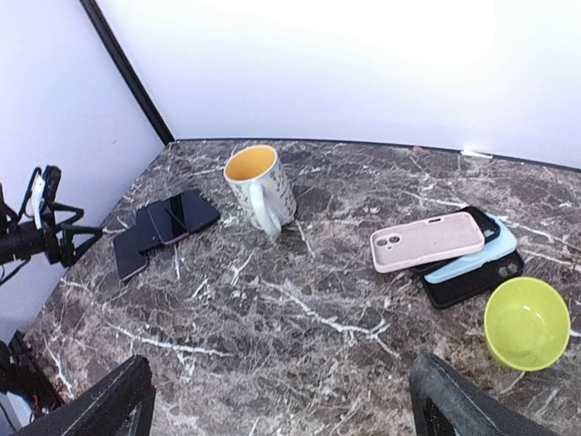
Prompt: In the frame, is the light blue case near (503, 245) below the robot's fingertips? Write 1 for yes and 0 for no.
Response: 0

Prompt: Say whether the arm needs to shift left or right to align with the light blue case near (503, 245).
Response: right

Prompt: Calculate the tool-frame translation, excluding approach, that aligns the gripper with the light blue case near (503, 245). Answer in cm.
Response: 30.3 cm to the right / 9.8 cm down

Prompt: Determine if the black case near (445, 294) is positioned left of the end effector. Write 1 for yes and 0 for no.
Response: 0

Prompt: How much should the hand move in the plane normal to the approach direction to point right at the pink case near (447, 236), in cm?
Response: 21.8 cm to the right / 9.6 cm down

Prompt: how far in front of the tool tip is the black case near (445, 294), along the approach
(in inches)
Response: 8.5 in

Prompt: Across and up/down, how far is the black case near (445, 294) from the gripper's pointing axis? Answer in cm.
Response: 20.8 cm to the right / 15.3 cm down

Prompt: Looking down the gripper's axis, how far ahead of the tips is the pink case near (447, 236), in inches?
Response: 10.5 in

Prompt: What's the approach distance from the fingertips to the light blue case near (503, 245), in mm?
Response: 242 mm

